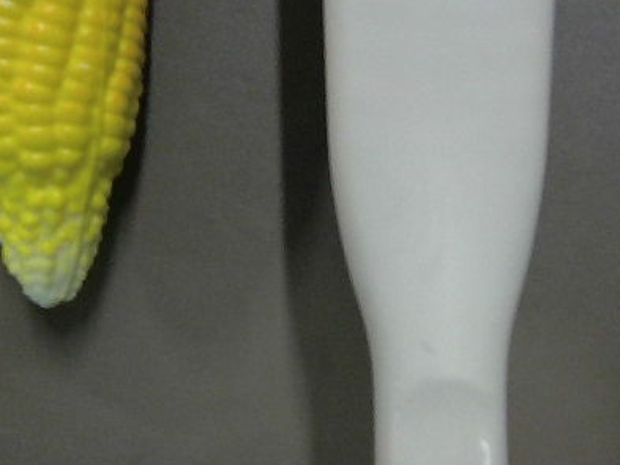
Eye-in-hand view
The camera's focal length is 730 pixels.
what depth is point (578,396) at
about 186 mm
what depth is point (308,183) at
about 186 mm
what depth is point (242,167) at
about 188 mm
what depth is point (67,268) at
about 169 mm
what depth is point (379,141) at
about 111 mm
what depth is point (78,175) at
about 159 mm
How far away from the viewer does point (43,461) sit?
about 210 mm
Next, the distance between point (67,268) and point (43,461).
about 72 mm
